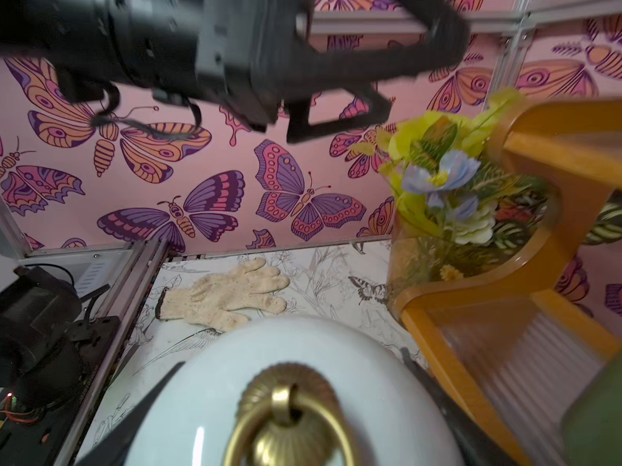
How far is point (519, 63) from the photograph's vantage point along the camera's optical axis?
1.740 ft

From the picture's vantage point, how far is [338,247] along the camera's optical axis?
1.908ft

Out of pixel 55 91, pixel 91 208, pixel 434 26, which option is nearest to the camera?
pixel 434 26

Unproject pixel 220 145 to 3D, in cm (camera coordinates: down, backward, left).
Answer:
(-16.6, -51.4, 18.3)

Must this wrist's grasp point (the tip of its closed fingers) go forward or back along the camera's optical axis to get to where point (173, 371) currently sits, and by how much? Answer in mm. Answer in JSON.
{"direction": "back", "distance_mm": 17}

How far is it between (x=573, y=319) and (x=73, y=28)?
382 millimetres

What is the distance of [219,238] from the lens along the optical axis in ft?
2.020

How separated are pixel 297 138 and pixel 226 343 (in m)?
0.162

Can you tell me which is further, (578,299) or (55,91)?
(578,299)

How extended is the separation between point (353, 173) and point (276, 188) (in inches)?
6.99

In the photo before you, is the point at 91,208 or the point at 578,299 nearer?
the point at 578,299

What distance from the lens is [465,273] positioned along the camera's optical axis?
0.323 metres

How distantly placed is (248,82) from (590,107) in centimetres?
21.0

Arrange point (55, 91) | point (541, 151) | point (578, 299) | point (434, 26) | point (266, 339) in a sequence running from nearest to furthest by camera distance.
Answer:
point (266, 339), point (434, 26), point (541, 151), point (55, 91), point (578, 299)

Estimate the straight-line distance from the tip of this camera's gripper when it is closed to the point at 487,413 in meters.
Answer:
0.144

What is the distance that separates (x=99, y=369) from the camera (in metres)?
0.338

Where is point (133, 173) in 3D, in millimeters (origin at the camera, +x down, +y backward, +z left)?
(-114, -506, 359)

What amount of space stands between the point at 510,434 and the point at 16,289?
0.422 m

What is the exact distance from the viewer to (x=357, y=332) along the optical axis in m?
0.078

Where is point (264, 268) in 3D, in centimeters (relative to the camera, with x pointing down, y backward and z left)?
(6.4, -51.0, 9.2)

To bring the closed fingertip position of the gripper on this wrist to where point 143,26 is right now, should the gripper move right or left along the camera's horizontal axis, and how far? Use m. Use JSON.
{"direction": "left", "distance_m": 0.072}

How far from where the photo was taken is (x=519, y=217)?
13.48 inches

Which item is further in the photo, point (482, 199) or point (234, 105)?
point (482, 199)

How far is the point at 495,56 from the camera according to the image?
0.543 metres

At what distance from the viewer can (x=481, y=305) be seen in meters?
0.244

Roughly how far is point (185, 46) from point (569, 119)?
22.3cm

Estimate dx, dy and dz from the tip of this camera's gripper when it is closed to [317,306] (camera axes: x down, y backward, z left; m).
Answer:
(0.065, -0.349, -0.014)
